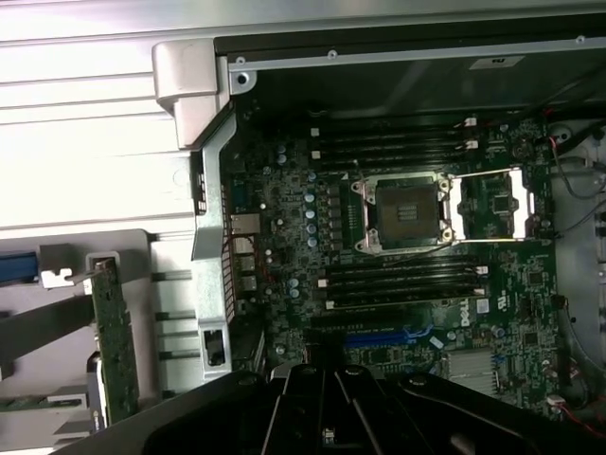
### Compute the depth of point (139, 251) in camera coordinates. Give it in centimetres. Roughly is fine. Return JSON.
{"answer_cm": 36}

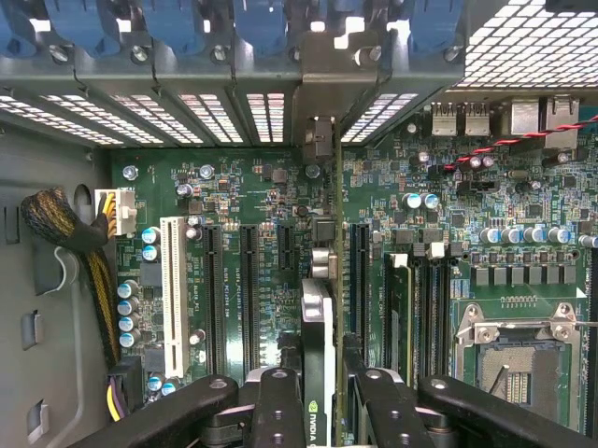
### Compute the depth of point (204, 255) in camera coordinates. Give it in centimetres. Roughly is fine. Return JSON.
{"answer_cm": 20}

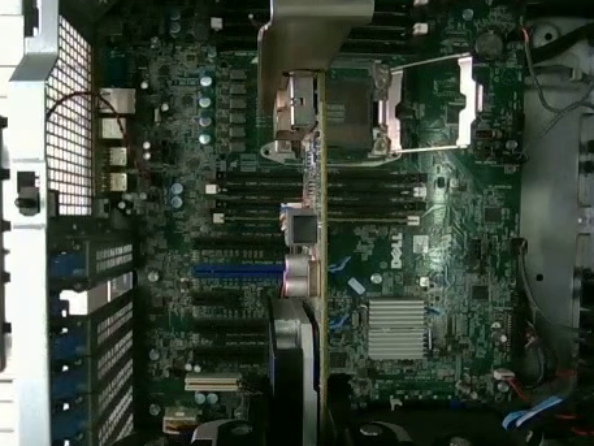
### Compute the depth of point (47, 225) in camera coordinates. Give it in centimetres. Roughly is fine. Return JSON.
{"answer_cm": 22}

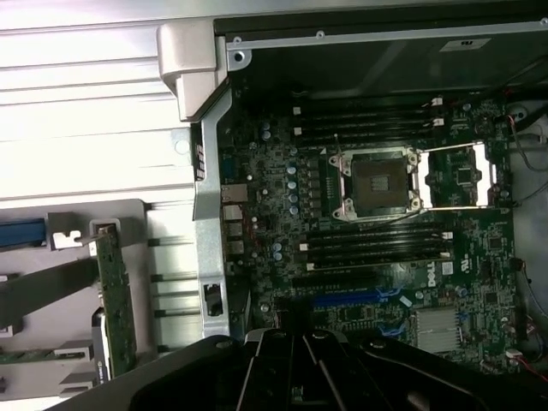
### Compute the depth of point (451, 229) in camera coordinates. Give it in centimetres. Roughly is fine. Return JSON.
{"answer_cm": 36}

